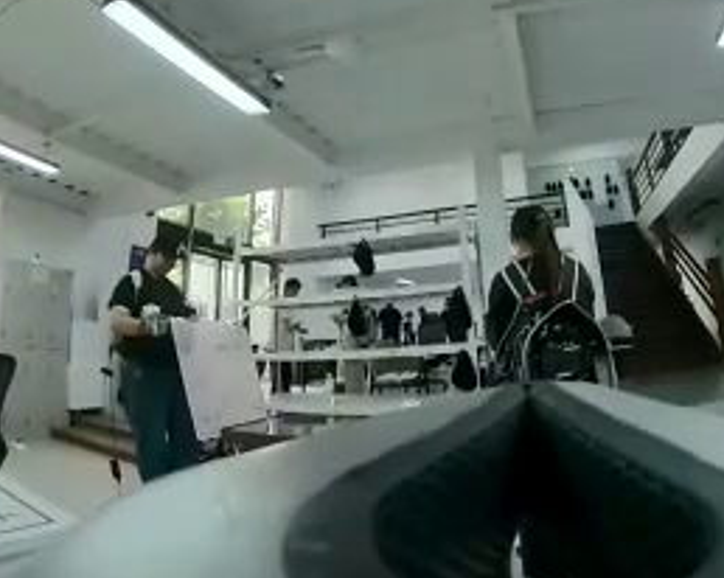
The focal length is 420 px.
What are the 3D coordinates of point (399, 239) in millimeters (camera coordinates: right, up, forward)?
(268, 355, 3166)

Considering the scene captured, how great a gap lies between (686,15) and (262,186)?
3863 millimetres

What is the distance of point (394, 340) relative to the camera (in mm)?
3267

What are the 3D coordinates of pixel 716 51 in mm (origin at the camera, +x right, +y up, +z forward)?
(2465, 1643, 1977)

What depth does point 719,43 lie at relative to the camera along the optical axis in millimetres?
1460

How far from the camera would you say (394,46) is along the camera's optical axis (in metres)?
2.381

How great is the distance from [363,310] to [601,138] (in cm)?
236.0

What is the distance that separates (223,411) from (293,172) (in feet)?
7.440

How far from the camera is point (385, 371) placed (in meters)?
3.862

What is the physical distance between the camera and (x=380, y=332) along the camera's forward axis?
10.632 feet

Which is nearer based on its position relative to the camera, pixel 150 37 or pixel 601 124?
pixel 150 37

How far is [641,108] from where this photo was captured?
2.786m

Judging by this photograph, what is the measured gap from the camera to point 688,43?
6.431 ft

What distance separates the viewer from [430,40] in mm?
2286

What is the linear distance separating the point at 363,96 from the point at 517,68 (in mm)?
1200

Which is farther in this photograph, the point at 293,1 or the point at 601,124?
the point at 601,124

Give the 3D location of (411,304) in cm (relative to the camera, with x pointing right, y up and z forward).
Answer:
(37.0, -12.5, 336.8)

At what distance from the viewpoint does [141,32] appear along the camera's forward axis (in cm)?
184.7

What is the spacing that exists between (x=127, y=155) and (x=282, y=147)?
1.480m

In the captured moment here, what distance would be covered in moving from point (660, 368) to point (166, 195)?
5.649m
